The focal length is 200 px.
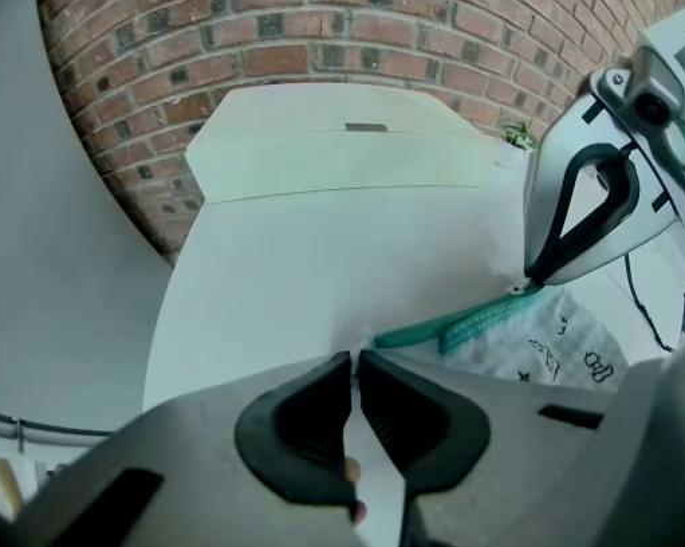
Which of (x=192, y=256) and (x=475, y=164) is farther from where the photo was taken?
(x=475, y=164)

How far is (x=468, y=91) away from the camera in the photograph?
282 mm

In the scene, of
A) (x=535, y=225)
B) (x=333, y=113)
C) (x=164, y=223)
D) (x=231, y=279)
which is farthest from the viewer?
(x=164, y=223)

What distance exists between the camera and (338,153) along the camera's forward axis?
0.163 metres

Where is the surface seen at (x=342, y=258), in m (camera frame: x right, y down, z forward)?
(0.000, -0.012, 0.154)

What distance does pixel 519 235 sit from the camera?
0.576 feet

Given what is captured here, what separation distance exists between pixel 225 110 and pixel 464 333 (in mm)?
318

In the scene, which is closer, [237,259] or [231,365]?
[231,365]

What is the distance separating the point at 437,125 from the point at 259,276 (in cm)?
23.3

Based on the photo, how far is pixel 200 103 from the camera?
0.268m

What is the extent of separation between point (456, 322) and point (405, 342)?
35mm

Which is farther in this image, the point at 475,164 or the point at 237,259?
the point at 475,164

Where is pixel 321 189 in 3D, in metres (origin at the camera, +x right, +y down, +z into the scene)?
(-0.022, -0.084, 0.191)

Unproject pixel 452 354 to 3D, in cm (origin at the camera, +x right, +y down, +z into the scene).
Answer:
(7.3, 5.6, 12.3)

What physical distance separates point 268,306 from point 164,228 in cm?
67.5

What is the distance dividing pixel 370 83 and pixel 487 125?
12.00 inches

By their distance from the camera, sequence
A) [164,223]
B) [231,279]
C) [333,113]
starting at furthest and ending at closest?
[164,223], [333,113], [231,279]

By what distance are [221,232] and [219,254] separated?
0.95 inches

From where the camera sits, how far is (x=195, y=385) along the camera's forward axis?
0.104m

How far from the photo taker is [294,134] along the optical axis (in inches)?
5.70

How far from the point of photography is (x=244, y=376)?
0.114m

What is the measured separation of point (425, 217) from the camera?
0.180 metres

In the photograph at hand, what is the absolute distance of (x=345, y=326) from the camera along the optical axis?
128 millimetres
